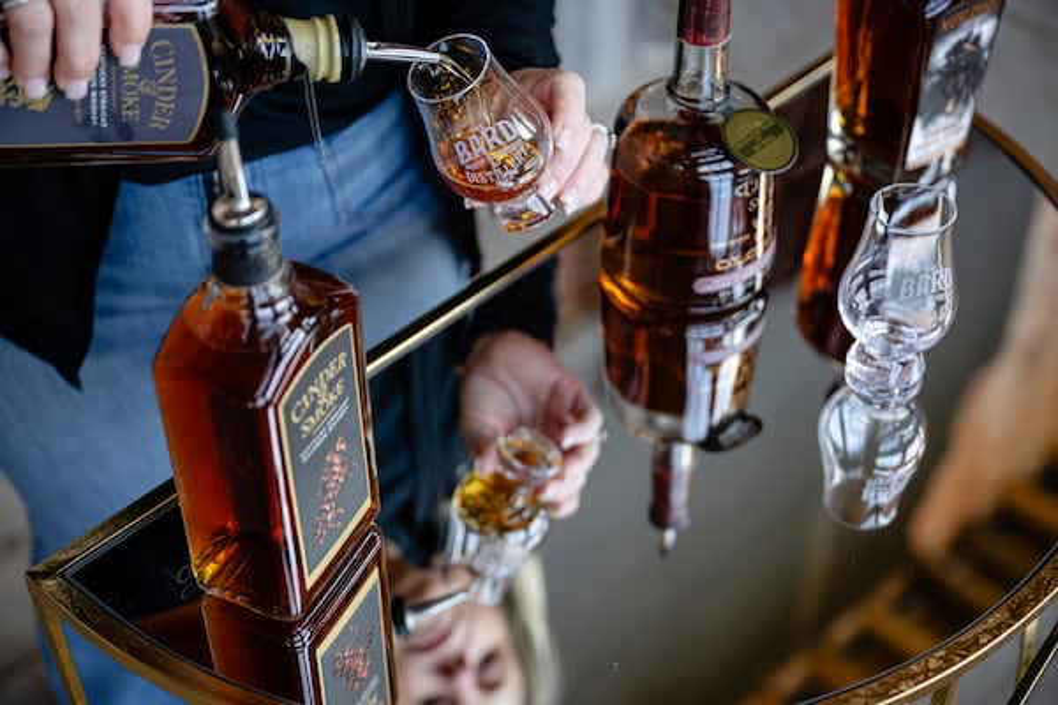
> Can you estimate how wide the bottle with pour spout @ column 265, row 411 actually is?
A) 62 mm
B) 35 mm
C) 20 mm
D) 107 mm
D
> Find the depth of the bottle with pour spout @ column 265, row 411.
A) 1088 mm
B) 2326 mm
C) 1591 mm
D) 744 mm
A
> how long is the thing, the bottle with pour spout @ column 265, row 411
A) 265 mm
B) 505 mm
A
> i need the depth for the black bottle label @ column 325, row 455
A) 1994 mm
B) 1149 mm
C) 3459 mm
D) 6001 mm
B
